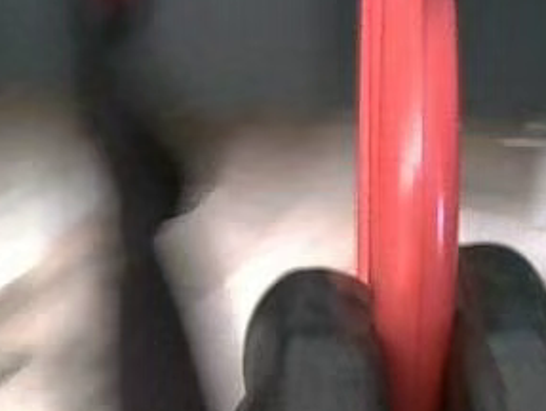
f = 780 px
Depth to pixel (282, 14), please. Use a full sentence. The distance between the lens and pixel (282, 14) is 94.0 cm.
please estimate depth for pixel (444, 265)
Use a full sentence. Seen from the camera, pixel (444, 265) lies at a depth of 7.8 cm.
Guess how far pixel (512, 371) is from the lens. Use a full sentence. The distance from the camera to pixel (512, 371) is 6.6 cm.
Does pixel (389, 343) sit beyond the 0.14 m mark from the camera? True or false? false
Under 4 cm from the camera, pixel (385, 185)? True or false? false
